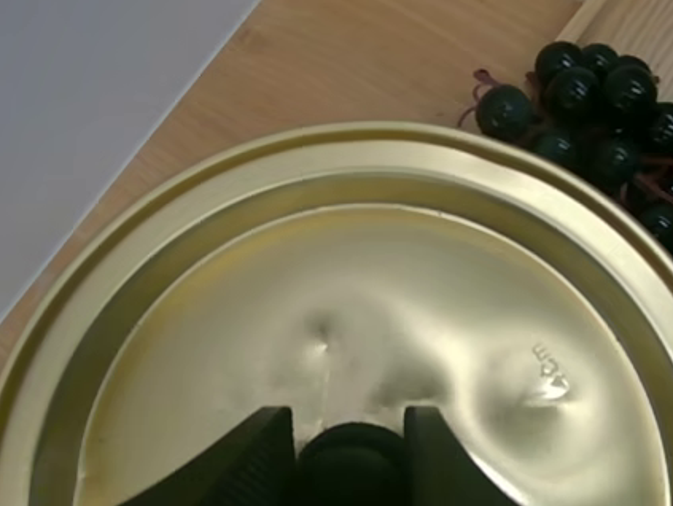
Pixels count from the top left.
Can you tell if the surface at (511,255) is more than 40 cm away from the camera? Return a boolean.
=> false
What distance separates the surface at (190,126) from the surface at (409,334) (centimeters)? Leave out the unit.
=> 22
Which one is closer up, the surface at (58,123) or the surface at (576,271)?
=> surface at (576,271)
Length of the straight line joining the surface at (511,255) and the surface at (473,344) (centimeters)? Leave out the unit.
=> 2
